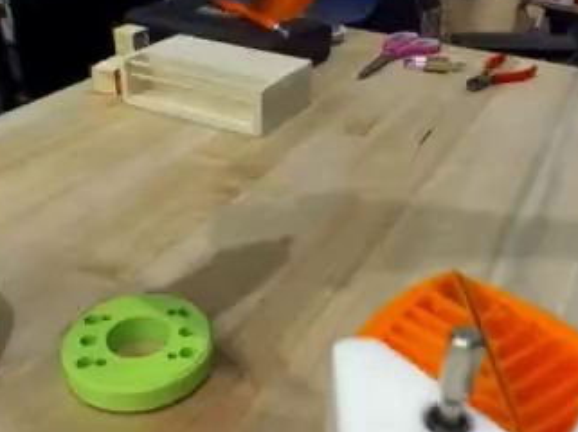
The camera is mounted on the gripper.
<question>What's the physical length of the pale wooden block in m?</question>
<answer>around 0.214 meters</answer>
